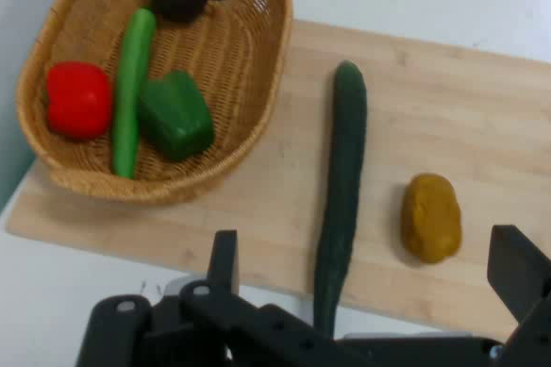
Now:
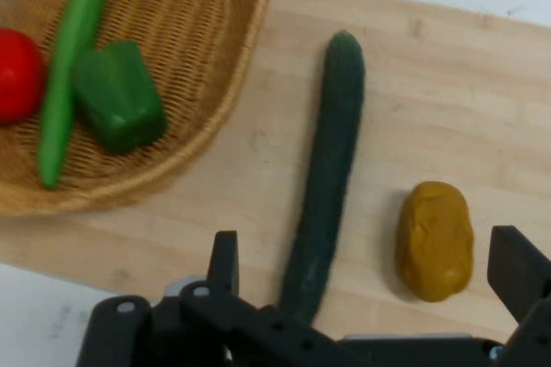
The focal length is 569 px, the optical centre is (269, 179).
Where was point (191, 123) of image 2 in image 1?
[230, 135]
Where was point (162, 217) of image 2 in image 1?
[215, 210]
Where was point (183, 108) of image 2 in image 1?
[223, 124]
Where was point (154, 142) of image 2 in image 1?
[204, 151]
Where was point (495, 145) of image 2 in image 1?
[470, 147]
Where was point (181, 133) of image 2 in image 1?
[224, 144]
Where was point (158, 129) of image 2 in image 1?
[208, 140]
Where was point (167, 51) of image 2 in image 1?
[206, 80]
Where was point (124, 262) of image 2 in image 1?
[188, 245]
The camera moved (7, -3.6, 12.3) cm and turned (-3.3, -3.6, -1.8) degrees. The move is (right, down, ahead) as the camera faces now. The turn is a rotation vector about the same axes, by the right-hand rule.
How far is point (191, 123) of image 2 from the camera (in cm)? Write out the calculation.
Same point in image 1: (230, 135)
Lens distortion: small
Corrected for the turn = (230, 135) rotated by (3.3, 3.6, 1.8) degrees = (268, 101)
Shift in x = 268 - 191 = 77 px
Pixels from centre = 268 - 269 = -1 px
Depth = (focal length * move right - pixels from centre * move ahead) / shift = (569 * 7 - (-1) * 12.3) / 77 = (3983 - (-12.3)) / 77 = 3995.3 / 77 = 51.9 cm
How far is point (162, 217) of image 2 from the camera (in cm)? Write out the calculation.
Same point in image 1: (215, 210)
Lens distortion: small
Corrected for the turn = (215, 210) rotated by (3.3, 3.6, 1.8) degrees = (251, 176)
Shift in x = 251 - 162 = 89 px
Pixels from centre = 251 - 269 = -18 px
Depth = (focal length * move right - pixels from centre * move ahead) / shift = (569 * 7 - (-18) * 12.3) / 89 = (3983 - (-221.4)) / 89 = 4204.4 / 89 = 47.2 cm
